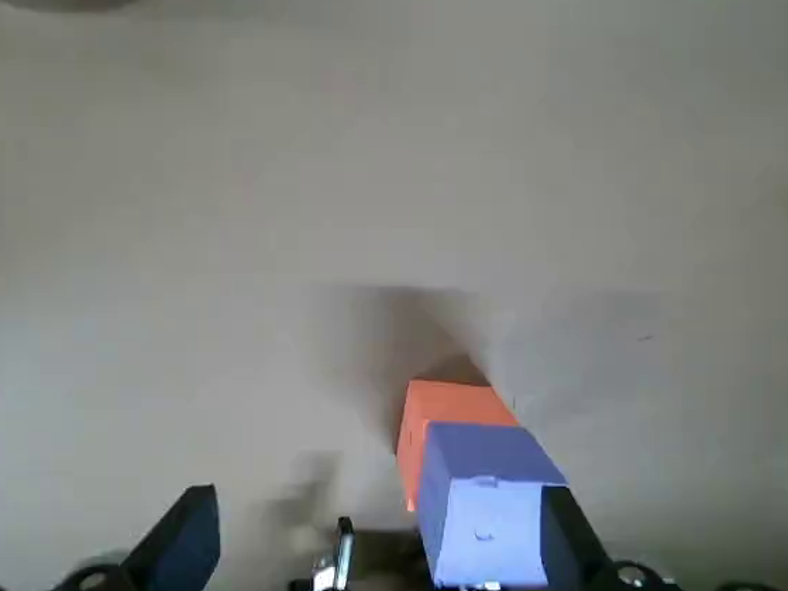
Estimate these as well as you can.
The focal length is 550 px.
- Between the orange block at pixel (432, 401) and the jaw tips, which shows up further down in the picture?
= The jaw tips.
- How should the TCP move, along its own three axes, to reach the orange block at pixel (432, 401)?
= Right by 1.9 centimeters / down by 2.7 centimeters / forward by 17.0 centimeters.
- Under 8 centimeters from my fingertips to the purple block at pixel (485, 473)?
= No.
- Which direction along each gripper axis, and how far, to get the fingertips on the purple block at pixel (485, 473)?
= Right by 4.1 centimeters / down by 3.5 centimeters / forward by 8.8 centimeters.
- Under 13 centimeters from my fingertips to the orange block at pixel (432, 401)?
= No.
